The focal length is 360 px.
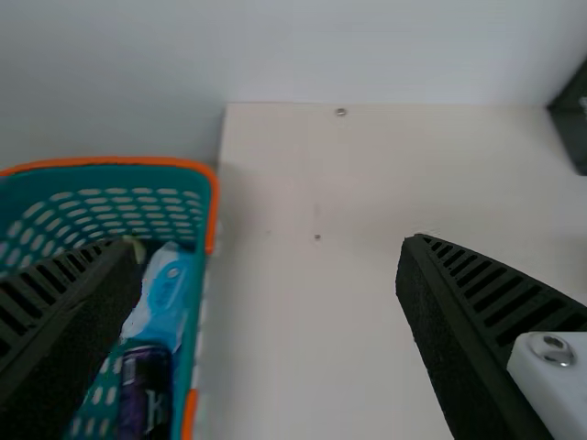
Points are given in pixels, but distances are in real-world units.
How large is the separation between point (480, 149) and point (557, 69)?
0.152m

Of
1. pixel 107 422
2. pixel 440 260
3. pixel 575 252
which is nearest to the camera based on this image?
pixel 440 260

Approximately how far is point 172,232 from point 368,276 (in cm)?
30.3

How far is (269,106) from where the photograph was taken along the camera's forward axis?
53.5 cm

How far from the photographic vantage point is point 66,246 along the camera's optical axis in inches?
19.65

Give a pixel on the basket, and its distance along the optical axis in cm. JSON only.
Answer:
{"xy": [214, 206], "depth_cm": 37.6}

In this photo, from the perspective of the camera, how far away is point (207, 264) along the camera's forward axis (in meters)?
0.411

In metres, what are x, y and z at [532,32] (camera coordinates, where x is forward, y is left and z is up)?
(0.446, -0.301, 0.229)

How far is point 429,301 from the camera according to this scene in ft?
0.298

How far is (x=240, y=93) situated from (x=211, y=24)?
4.26 inches

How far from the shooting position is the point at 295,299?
392 millimetres

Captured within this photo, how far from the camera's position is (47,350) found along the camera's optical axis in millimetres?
70

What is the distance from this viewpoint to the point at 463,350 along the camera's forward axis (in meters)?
0.072

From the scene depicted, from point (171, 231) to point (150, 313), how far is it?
4.94 inches

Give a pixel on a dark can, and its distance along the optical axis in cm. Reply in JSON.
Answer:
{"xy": [145, 390], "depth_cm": 42.1}

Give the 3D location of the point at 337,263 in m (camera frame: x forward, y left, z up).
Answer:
(0.413, -0.050, -0.057)

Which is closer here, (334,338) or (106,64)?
(334,338)

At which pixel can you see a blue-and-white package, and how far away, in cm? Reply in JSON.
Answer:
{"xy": [165, 293], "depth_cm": 48.5}

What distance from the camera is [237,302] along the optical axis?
390 millimetres

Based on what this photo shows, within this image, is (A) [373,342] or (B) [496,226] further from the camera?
(B) [496,226]
